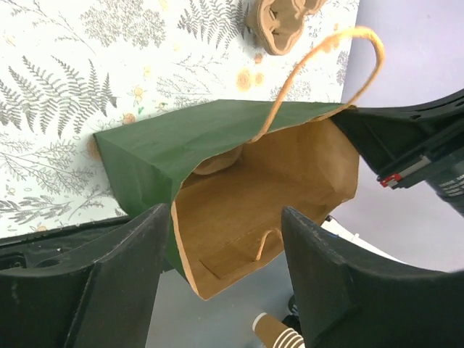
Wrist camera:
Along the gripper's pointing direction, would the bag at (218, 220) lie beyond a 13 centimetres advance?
No

